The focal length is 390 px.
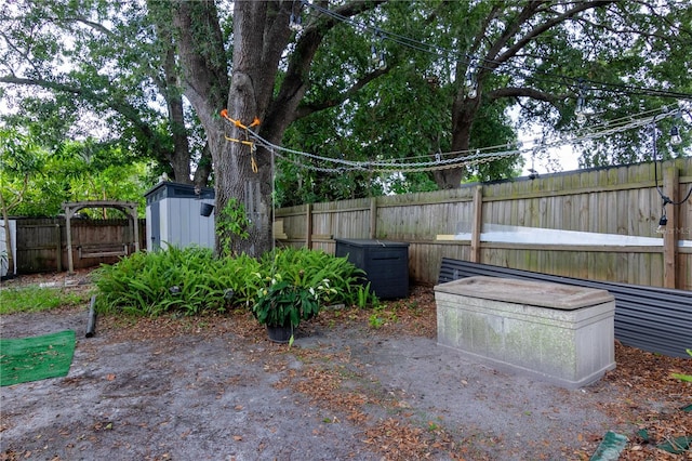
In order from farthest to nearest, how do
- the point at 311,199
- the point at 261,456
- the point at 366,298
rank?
the point at 311,199
the point at 366,298
the point at 261,456

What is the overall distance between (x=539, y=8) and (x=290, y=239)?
26.0ft

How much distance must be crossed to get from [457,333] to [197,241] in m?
6.94

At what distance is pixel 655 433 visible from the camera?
206 centimetres

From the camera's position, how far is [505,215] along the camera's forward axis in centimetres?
508

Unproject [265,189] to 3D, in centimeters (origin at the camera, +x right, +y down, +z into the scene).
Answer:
(-136, -69, 655)

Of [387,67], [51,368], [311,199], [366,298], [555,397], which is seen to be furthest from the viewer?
[311,199]

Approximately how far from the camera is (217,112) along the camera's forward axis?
6.43 m

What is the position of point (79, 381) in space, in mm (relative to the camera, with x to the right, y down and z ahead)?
(-2013, 1139, 2920)

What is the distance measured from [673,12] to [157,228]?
39.8ft

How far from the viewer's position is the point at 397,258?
562 cm

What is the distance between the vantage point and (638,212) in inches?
148

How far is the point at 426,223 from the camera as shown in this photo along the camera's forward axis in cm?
623

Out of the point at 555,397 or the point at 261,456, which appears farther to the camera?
the point at 555,397

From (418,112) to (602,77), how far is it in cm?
410

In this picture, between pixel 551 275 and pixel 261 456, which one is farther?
pixel 551 275

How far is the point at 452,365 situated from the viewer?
3.18 meters

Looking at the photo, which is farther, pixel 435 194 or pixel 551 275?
pixel 435 194

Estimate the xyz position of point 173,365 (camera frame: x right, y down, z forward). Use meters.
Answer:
(-1.46, 1.14, 3.28)

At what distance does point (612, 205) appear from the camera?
397cm

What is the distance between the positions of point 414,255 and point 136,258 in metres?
4.41

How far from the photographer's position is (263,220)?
21.0 feet

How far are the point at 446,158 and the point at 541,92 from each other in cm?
287
